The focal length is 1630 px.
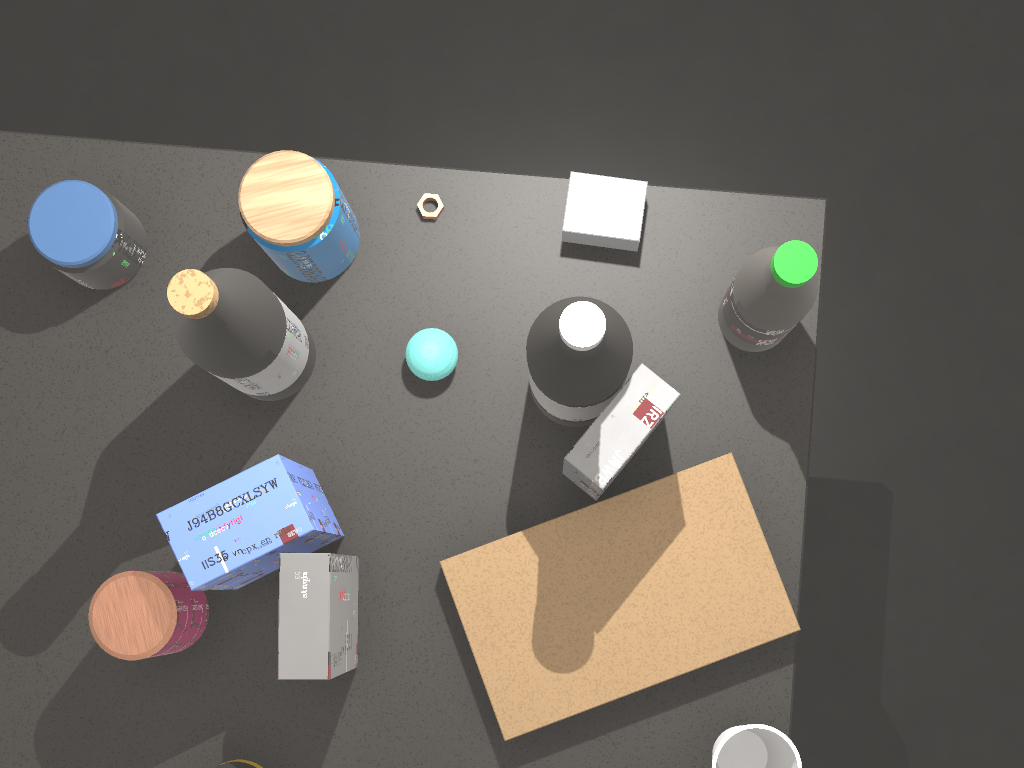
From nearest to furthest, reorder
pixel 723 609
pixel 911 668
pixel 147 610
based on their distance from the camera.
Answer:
pixel 147 610
pixel 723 609
pixel 911 668

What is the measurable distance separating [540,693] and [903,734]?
3.218 feet

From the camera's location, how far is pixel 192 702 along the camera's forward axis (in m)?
1.317

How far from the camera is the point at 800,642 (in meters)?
2.123

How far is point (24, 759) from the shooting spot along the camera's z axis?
131.5cm

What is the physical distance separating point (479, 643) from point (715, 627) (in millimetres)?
186

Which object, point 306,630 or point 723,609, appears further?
point 723,609

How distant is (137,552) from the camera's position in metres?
1.332

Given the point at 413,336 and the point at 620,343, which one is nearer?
the point at 620,343

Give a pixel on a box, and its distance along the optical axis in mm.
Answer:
(619, 596), 1286 mm

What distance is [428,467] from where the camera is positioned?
52.55 inches

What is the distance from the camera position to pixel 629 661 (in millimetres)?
1280

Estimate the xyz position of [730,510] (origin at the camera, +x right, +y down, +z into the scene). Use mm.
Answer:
(173, 100, 1292)

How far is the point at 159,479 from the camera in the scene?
52.72 inches

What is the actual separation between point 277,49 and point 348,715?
1189mm

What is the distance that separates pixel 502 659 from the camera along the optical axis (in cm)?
128.3

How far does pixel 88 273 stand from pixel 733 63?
1180 millimetres

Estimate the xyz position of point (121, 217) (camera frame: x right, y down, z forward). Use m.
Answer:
(-0.308, -0.131, 1.284)
